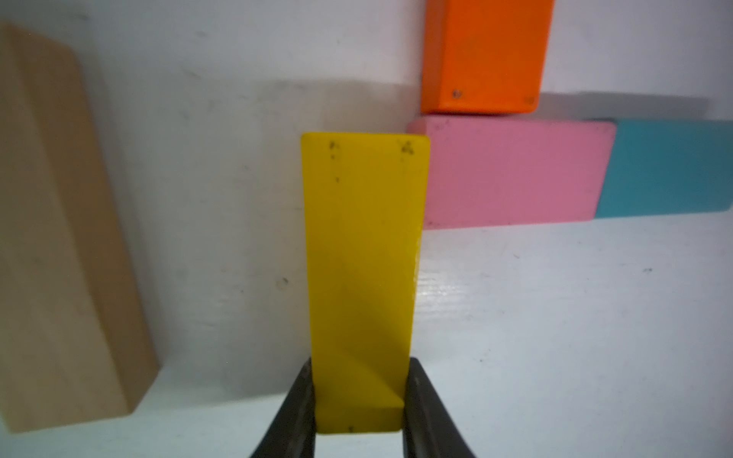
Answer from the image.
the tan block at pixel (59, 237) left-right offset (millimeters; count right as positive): -66
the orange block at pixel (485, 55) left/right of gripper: right
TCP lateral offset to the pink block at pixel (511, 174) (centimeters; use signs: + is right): 4
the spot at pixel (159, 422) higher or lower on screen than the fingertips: lower
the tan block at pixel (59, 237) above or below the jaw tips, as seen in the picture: above
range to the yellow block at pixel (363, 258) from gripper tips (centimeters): 5
